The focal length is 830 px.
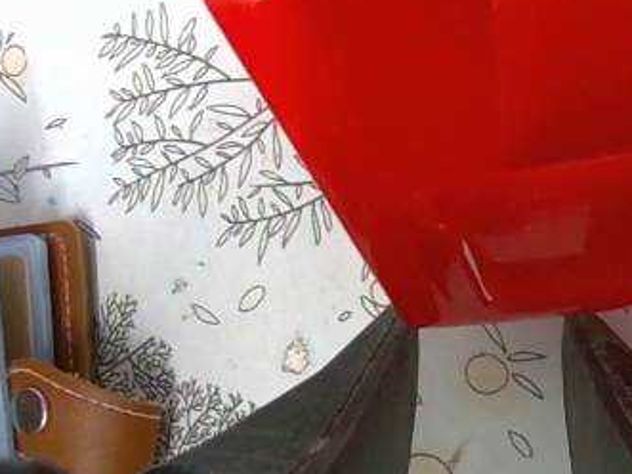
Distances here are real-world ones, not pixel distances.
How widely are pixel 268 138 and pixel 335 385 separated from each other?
85 millimetres

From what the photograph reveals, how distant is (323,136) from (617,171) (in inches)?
1.50

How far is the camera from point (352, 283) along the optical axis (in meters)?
0.170

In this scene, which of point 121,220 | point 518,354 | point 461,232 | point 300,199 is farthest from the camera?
point 121,220

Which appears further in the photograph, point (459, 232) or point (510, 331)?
point (510, 331)

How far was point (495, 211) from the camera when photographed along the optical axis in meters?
0.109

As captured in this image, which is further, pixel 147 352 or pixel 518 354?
pixel 147 352

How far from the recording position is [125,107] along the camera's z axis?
0.653 ft

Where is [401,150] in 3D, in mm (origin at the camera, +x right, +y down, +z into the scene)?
(12, -12, 115)

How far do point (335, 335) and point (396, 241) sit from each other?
60 mm

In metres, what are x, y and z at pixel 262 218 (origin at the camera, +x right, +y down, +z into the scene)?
(-0.010, -0.004, 0.181)

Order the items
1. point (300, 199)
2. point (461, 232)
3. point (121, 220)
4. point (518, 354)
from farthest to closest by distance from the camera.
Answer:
point (121, 220) → point (300, 199) → point (518, 354) → point (461, 232)

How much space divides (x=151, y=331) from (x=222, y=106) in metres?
0.052

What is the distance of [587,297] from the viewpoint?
0.116 m

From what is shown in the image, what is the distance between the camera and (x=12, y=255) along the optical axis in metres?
0.194

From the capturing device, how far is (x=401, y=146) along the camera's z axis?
11.5cm

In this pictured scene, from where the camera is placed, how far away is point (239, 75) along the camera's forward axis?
185mm

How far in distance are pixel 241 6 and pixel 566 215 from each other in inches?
1.93

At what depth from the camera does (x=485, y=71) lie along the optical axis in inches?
5.82

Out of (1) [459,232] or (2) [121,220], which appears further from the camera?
(2) [121,220]

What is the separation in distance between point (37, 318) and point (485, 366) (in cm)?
9.8

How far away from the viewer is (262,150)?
0.594ft

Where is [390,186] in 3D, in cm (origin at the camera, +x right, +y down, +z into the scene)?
(1.0, -0.7, 11.1)
